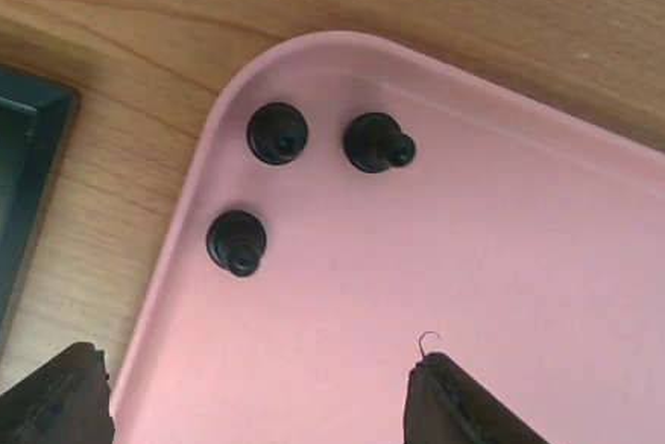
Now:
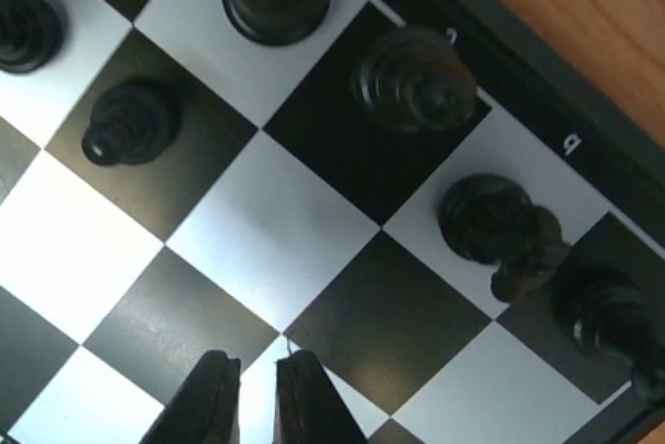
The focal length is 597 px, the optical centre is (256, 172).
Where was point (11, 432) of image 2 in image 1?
out of view
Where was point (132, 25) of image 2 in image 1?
out of view
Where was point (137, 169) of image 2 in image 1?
out of view
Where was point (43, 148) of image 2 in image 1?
out of view
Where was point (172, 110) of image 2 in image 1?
out of view
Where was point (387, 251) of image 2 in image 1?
out of view
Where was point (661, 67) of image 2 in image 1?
out of view
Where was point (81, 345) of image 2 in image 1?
out of view
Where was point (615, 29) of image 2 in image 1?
out of view
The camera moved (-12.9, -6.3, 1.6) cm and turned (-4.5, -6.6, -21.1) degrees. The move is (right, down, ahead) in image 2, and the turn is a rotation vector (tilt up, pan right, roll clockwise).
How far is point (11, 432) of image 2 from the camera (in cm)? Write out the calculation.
In image 1: out of view, so can't triangulate
Estimated depth ≈ 13.8 cm
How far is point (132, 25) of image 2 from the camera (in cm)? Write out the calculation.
In image 1: out of view, so can't triangulate
Estimated depth ≈ 11.3 cm
